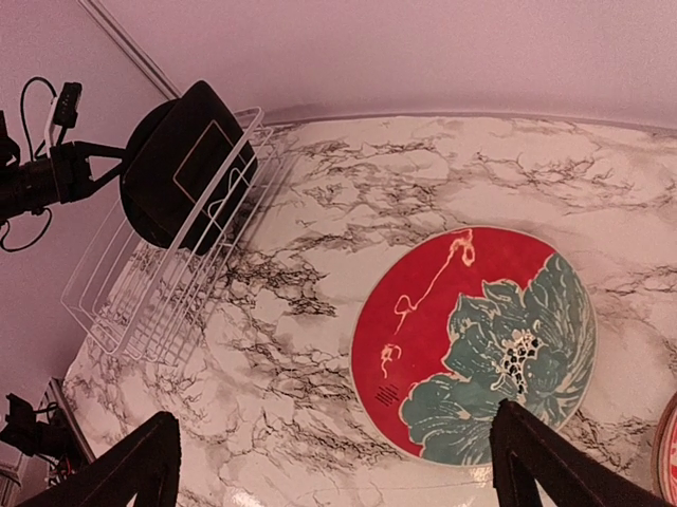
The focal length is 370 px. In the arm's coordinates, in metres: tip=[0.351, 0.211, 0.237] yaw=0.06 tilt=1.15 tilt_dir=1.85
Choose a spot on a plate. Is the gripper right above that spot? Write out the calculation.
Plate: at (480, 319)
Spot straight below the gripper: (446, 459)
Gap right in the image ≈ 0.044 m
Gap up in the image ≈ 0.114 m
Image right, in the arm's axes = (cos(yaw), sin(yaw)) = (cos(0.06), sin(0.06)) = (0.998, 0.060)
Image up, in the arm's axes = (-sin(yaw), cos(yaw)) = (-0.060, 0.998)
Move = gap right · image right + gap up · image up = 0.044 · (0.998, 0.060) + 0.114 · (-0.060, 0.998) = (0.037, 0.116) m
New position = tip + move = (0.351, 0.211) + (0.037, 0.116) = (0.388, 0.327) m
Distance to move = √(0.037² + 0.116²) = 0.122 m
Lined up (within 0.02 m)? 0.122 ≥ 0.02, so no
